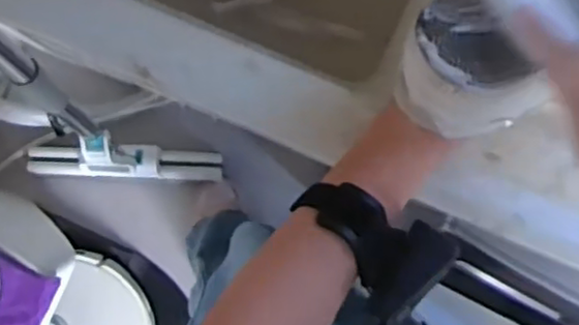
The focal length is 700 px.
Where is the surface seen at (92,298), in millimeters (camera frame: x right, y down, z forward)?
(-385, 267, 1349)

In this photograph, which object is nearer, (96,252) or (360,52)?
(360,52)

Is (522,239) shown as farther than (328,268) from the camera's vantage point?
Yes

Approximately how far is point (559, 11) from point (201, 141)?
0.979 meters

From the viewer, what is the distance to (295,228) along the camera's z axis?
453mm

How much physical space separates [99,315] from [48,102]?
70.1 cm

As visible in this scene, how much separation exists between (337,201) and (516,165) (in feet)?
0.574

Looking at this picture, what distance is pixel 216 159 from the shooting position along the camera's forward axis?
137.0 centimetres

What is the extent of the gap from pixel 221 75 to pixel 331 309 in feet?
0.663

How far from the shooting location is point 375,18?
28.46 inches

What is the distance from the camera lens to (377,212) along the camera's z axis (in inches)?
18.35

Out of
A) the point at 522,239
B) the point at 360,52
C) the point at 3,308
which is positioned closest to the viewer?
the point at 522,239

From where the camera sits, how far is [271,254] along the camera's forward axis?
1.460ft

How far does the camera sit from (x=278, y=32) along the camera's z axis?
70.7 centimetres

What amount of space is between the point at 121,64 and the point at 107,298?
0.937 m

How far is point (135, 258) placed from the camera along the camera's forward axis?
1430mm

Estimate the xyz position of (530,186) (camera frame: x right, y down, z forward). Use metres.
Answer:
(0.183, 0.018, 0.569)

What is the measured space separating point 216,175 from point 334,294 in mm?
951

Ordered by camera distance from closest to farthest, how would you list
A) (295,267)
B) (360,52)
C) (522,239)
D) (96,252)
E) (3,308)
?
(295,267), (522,239), (360,52), (3,308), (96,252)

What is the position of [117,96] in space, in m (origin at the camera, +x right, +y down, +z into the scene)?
(-0.348, -0.133, 1.394)

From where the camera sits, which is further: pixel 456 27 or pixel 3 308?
pixel 3 308

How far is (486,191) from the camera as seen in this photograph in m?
0.569

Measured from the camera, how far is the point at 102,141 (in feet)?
3.400
